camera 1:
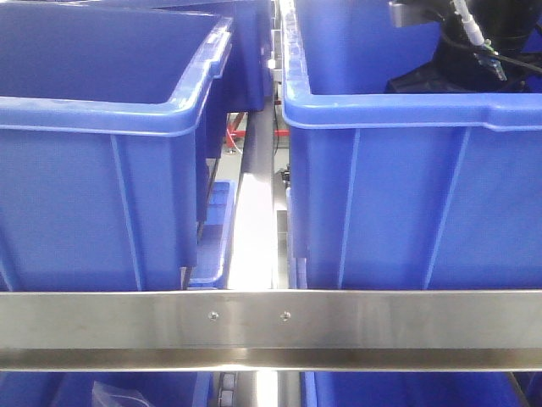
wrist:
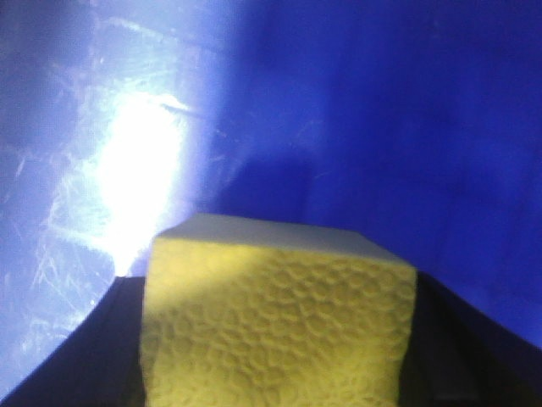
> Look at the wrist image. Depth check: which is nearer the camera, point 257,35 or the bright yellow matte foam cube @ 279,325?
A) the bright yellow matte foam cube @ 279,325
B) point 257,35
A
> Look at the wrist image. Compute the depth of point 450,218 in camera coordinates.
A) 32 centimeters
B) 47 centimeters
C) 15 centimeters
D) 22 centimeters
C
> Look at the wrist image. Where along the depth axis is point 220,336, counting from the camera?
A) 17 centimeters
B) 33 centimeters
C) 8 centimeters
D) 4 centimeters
C
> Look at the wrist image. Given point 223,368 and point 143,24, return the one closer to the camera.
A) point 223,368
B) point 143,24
A
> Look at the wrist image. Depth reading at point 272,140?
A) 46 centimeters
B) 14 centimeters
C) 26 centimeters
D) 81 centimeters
B
